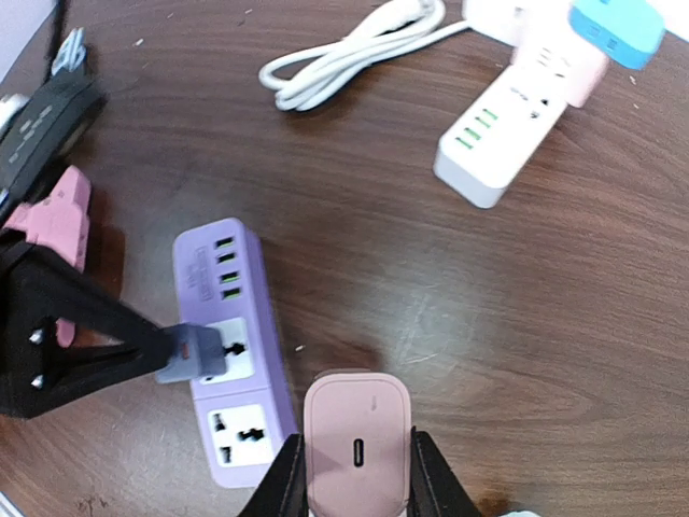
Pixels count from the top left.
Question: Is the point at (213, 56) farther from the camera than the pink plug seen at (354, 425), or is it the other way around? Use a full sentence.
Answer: Of the pair the point at (213, 56) and the pink plug seen at (354, 425), the one farther out is the point at (213, 56).

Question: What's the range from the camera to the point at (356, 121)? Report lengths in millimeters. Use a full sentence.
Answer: The camera's distance to the point at (356, 121) comes out to 257 millimetres.

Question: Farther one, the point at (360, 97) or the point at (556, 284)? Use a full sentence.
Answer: From the camera's viewpoint, the farther of the point at (360, 97) and the point at (556, 284) is the point at (360, 97).

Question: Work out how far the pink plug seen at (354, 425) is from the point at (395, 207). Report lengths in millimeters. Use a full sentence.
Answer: Taking depth into account, the pink plug seen at (354, 425) and the point at (395, 207) are 171 millimetres apart.

